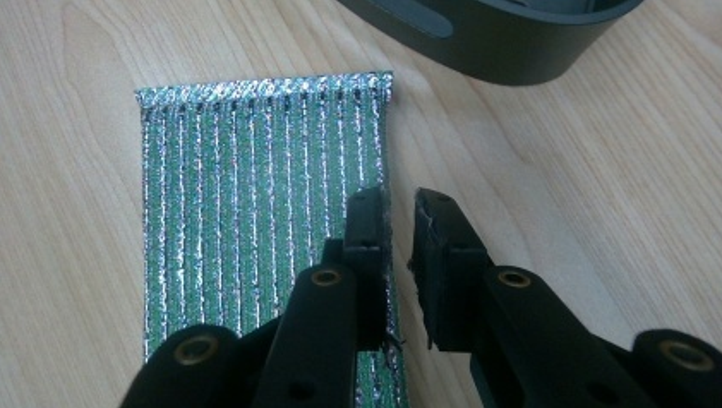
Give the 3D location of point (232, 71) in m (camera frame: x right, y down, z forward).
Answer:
(-0.051, -0.053, 0.148)

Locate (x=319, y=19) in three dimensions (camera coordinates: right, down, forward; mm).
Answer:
(-17, -74, 149)

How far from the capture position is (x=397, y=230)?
13.9 cm

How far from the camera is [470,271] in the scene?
0.07 metres

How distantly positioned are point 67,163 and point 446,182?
0.15 metres

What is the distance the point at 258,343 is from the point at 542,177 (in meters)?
0.12

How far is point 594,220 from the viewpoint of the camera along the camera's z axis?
0.14 metres

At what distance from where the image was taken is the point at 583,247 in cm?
13.8

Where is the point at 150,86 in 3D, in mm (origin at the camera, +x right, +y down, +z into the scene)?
(-85, -47, 149)

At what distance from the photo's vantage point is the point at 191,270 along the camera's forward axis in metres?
0.12

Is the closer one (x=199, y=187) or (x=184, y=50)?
(x=199, y=187)

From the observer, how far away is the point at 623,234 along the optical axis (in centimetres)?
13.8

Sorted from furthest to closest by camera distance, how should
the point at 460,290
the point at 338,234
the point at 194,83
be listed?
the point at 194,83 → the point at 338,234 → the point at 460,290

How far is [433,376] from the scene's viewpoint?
0.443 ft

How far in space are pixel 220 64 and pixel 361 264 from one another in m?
0.11

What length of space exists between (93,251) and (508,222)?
0.16 m

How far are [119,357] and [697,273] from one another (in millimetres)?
217

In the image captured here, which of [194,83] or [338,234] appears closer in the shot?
[338,234]

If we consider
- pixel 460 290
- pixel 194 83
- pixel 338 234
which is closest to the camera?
pixel 460 290

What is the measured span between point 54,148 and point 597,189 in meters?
0.21

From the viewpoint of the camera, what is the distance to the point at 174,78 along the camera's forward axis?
5.85 inches

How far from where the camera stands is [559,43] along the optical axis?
0.378 feet

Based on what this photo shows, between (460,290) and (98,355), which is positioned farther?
(98,355)
